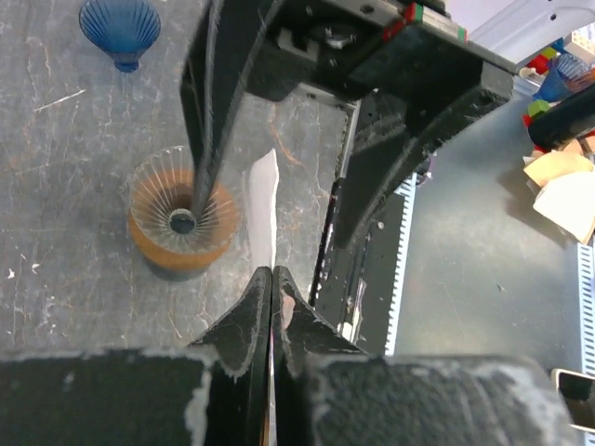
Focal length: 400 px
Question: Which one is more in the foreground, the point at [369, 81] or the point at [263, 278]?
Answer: The point at [263, 278].

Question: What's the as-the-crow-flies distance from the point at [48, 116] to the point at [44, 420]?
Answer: 574 mm.

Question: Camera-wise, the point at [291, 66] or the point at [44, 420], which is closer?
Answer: The point at [44, 420].

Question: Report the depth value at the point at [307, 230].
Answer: 571 mm.

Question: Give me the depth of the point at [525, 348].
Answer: 633 mm.

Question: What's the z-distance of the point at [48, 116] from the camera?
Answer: 495 mm.

